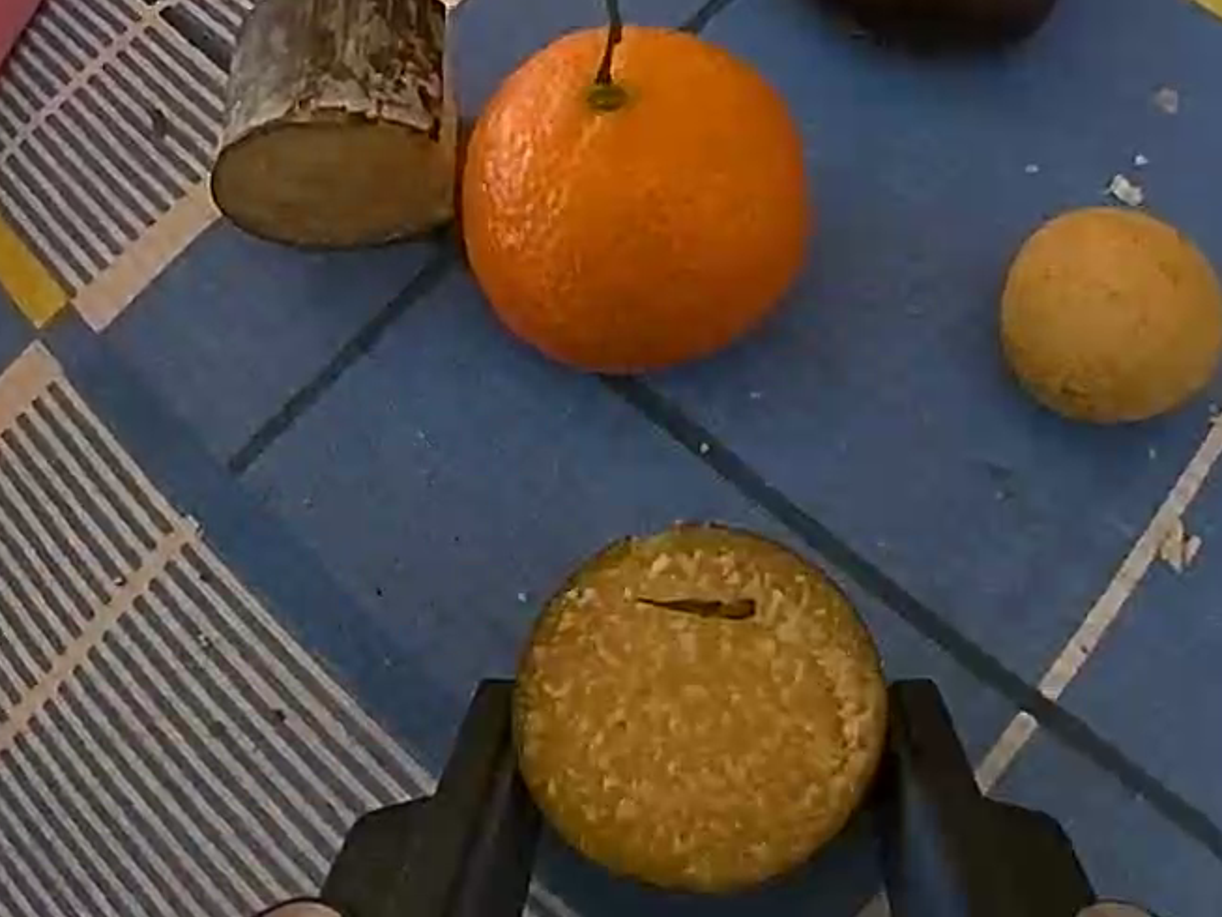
Question: Which way, right or left in the camera view, would the round speckled fruit @ (702, 682) need to slide to close the horizontal gap with the tan ball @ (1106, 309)?
Answer: right

Question: If the tan ball were pulled directly toward the round speckled fruit @ (702, 682), would it move to the left or right in the image?
Answer: left

Question: Reading the image from its top edge downward, does the tan ball come before the round speckled fruit @ (702, 682)?
Answer: yes

